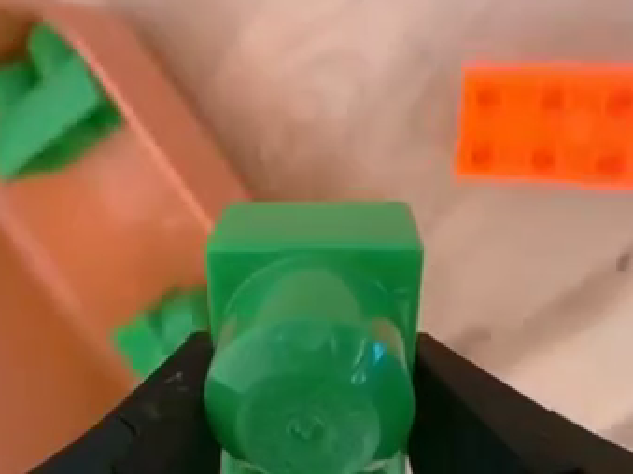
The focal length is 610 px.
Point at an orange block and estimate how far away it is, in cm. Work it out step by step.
Position in the image: (590, 125)
Edges: (589, 188), (597, 67)
Size in pixels = √((597 − 589)² + (188 − 67)²) = 121 px
True size ≈ 3.2 cm
Depth = focal length × true size ÷ size in pixels = 610 × 3.2 ÷ 121 = 16.1 cm
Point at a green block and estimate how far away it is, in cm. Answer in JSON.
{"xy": [150, 338], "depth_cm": 24.1}
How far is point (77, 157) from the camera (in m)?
0.255
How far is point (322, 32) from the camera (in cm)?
20.1
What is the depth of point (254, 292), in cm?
8.5
